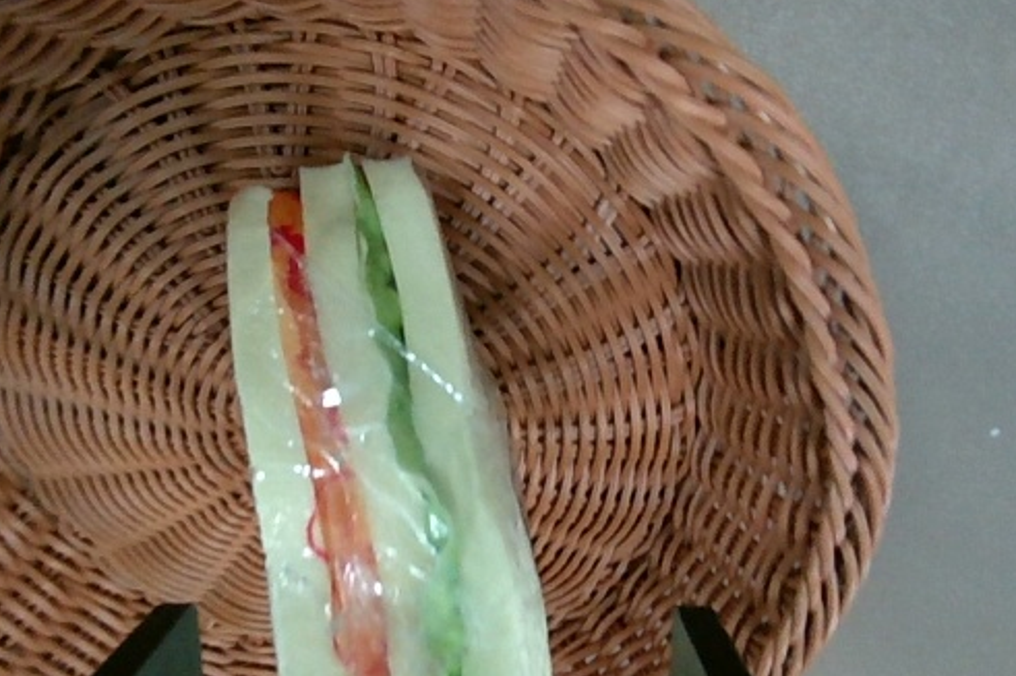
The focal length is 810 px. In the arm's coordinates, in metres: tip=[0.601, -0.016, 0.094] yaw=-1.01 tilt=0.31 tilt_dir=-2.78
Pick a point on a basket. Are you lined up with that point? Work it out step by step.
Basket: at (663, 267)
Where the gripper would land: (442, 617)
Offset right in the picture: about 0.050 m
Offset up in the picture: about 0.046 m
Picture right, in the arm's axes = (cos(yaw), sin(yaw)) = (cos(-1.01), sin(-1.01)) = (0.532, -0.847)
Picture up, in the arm's axes = (-sin(yaw), cos(yaw)) = (0.847, 0.532)
Move = offset right * picture right + offset up * picture up = 0.050 * (0.532, -0.847) + 0.046 * (0.847, 0.532) = (0.066, -0.018) m
Goal = tip + move = (0.601, -0.016) + (0.066, -0.018) = (0.667, -0.034) m
Distance to move = sqrt(0.066^2 + (-0.018)^2) = 0.068 m
Lined up (within 0.02 m)? 0.068 >= 0.02, so no
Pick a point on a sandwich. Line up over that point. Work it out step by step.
Sandwich: at (383, 515)
Where the gripper would land: (442, 617)
Offset right in the picture: about -0.011 m
Offset up in the picture: about 0.021 m
Picture right, in the arm's axes = (cos(yaw), sin(yaw)) = (cos(-1.01), sin(-1.01)) = (0.532, -0.847)
Picture up, in the arm's axes = (-sin(yaw), cos(yaw)) = (0.847, 0.532)
Move = offset right * picture right + offset up * picture up = -0.011 * (0.532, -0.847) + 0.021 * (0.847, 0.532) = (0.012, 0.020) m
Goal = tip + move = (0.601, -0.016) + (0.012, 0.020) = (0.613, 0.004) m
Distance to move = sqrt(0.012^2 + 0.020^2) = 0.023 m
Lined up to begin with (within 0.02 m)? 0.023 >= 0.02, so no
